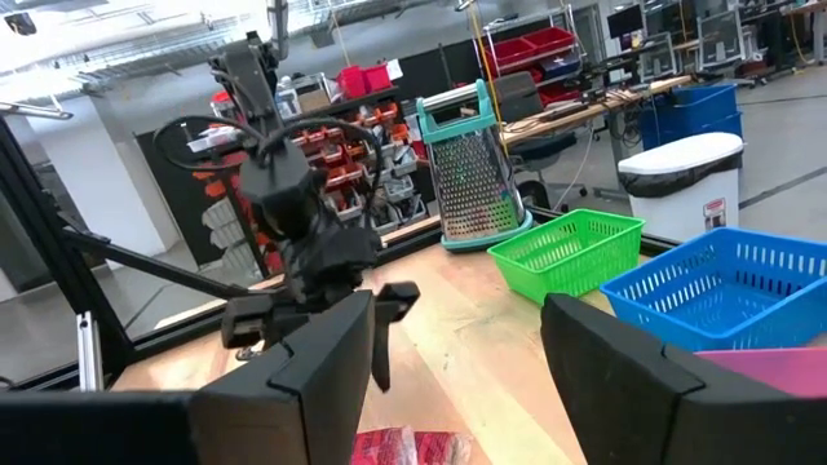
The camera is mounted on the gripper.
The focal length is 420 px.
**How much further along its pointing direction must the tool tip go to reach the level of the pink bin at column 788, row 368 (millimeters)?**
88mm

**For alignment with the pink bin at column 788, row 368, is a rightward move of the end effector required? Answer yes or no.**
yes

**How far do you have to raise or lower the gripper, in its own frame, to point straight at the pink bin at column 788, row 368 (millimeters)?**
down by 91mm

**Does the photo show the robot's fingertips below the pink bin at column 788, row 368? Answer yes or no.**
no

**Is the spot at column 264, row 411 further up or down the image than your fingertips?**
down

